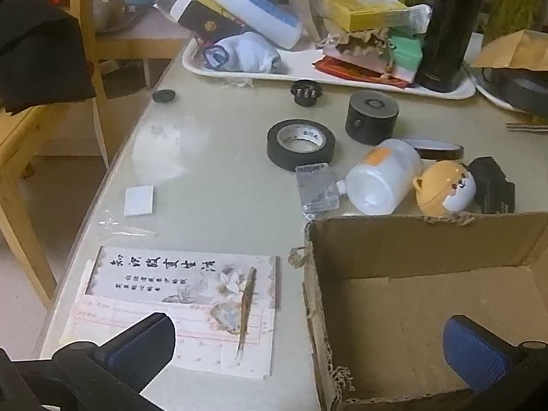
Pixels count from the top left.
Suppose the black flask gets carried past the black cylinder at (371, 116) to its far side. Would it go left or right across the image?
left

To move the small black box at (491, 184) farther from the frame's centre, would a right or left pan of the camera help?
left

Swinging the camera to the left, is the yellow dog-face case at (446, 187) lost from view earlier or later than the middle of the current shot?
earlier

